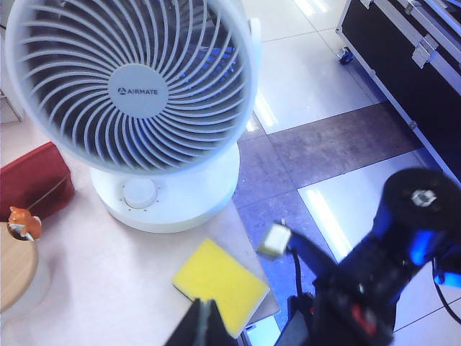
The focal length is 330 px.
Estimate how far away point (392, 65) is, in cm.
149.7
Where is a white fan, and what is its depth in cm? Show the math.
Pixel: (137, 94)
Edges: (31, 116), (248, 116)
Size in the image = 248 − 31 = 217 px
True size ≈ 18.0 cm
Depth = focal length × true size ÷ size in the image = 330 × 18.0 ÷ 217 = 27.4 cm
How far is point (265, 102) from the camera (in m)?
1.624
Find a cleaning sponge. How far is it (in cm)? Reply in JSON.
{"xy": [219, 285], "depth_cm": 39.0}
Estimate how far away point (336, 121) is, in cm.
159.5
